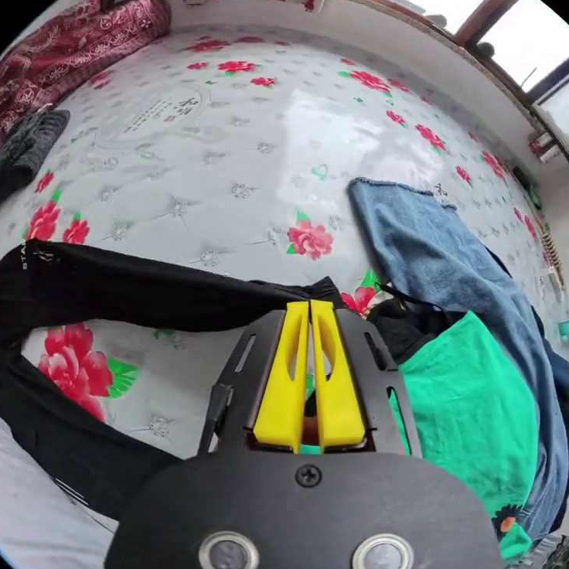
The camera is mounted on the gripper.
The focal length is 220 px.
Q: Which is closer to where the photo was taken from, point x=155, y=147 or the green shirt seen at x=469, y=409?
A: the green shirt seen at x=469, y=409
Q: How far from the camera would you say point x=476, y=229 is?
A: 0.553 meters
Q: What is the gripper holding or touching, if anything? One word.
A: Clothing
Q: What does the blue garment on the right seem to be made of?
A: Denim fabric
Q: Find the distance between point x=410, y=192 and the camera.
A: 0.493 meters
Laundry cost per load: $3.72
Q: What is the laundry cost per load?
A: $3.72 per load
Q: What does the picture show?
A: A black gripper with yellow fingers reaches over clothes spread on a pale surface with a red flower pattern, near a window.
